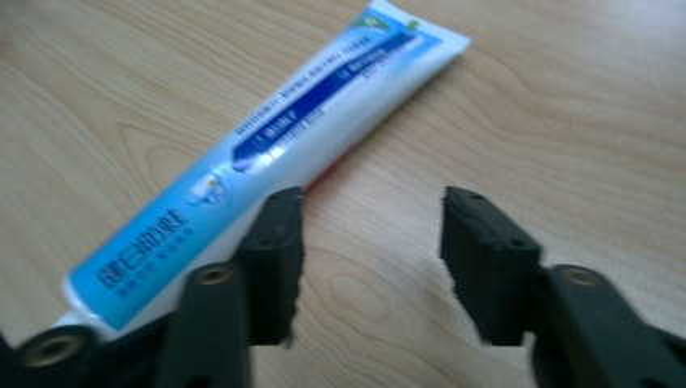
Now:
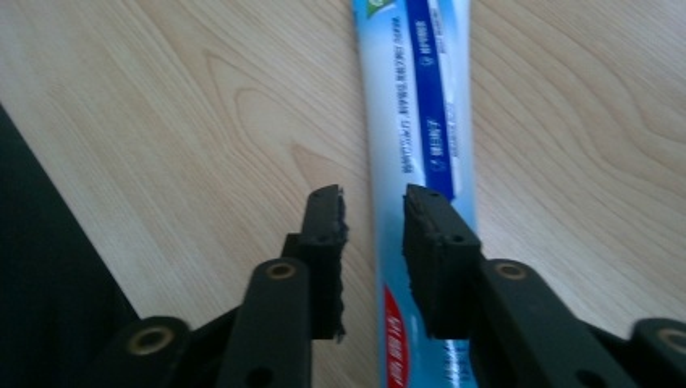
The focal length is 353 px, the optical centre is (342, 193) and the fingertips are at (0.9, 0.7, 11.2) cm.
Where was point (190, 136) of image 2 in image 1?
[104, 201]
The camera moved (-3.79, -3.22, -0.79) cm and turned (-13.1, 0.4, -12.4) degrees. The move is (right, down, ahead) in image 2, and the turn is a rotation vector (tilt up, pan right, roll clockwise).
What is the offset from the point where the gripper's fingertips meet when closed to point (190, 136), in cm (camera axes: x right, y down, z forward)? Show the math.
Match in image 1: (104, 201)
Lens distortion: small
With the camera's turn undone = (104, 201) rotated by (13.1, -0.4, 12.4) degrees = (104, 65)
Parallax in x = 104 − 190 = -86 px
Pixels from centre = 104 − 342 = -238 px
Depth = (focal length × move right − pixels from centre × move ahead) / parallax = (353 × (-3.79) − (-238) × (-0.79)) / (-86) = (-1337.87 − 188.02) / (-86) = -1525.89 / (-86) = 17.7 cm
Right of the camera = (x − centre x) × depth / focal length = (190 − 342) × 17.7 / 353 = -7.6 cm
Down from the camera = (y − centre y) × depth / focal length = (136 − 193) × 17.7 / 353 = -2.9 cm
Offset = (right, down, depth) − fingertips = (-7.6, -2.9, 17.7) − (0.9, 0.7, 11.2) = (-8.5, -3.6, 6.5) cm
Between the fingers? no
